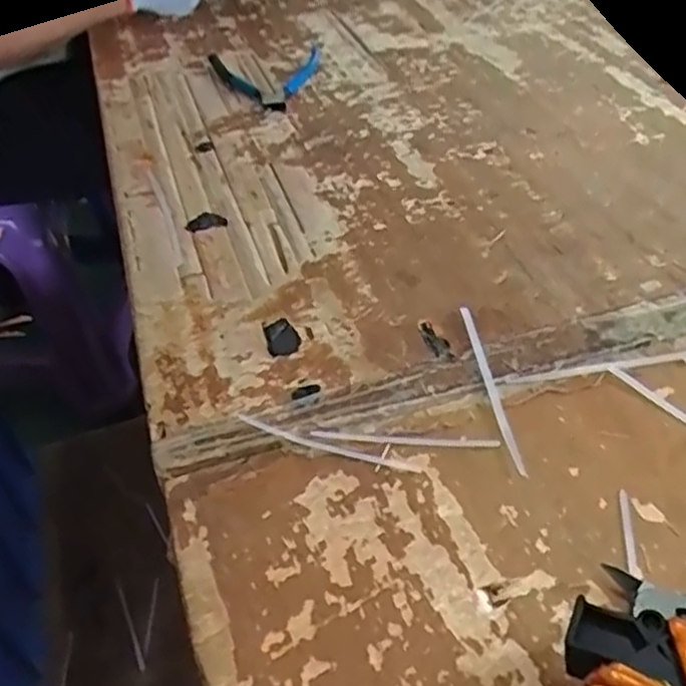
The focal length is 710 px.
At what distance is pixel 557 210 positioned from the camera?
585 millimetres

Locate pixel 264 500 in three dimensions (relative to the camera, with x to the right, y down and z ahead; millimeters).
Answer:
(-45, 89, 401)

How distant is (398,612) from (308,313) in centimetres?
22.5

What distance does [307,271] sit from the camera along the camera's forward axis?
1.791 ft

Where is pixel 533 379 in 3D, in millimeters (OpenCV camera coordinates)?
(123, 24, 457)

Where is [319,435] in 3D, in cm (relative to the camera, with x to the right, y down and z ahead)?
(-1.4, 5.6, 42.9)

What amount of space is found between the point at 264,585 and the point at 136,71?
666mm

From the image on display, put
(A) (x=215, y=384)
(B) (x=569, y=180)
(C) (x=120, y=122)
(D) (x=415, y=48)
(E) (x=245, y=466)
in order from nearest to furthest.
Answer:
(E) (x=245, y=466) → (A) (x=215, y=384) → (B) (x=569, y=180) → (C) (x=120, y=122) → (D) (x=415, y=48)

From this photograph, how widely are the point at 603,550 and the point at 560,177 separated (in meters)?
0.36

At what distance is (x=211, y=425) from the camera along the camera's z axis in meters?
0.44

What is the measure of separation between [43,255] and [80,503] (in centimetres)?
42.6

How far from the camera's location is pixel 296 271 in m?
0.55

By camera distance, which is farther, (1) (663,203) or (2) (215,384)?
(1) (663,203)

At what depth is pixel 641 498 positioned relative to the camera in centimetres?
39.5

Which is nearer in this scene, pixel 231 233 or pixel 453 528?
pixel 453 528

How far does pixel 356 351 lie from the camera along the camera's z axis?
47.8cm

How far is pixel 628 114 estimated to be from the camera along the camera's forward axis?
698mm

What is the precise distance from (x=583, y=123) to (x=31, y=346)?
1048 millimetres

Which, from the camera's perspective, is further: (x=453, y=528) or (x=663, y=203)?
(x=663, y=203)

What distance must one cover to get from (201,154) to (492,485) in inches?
17.58

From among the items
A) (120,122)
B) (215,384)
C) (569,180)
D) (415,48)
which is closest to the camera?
(215,384)

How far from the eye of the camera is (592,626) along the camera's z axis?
0.31m

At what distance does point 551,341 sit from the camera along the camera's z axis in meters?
0.48
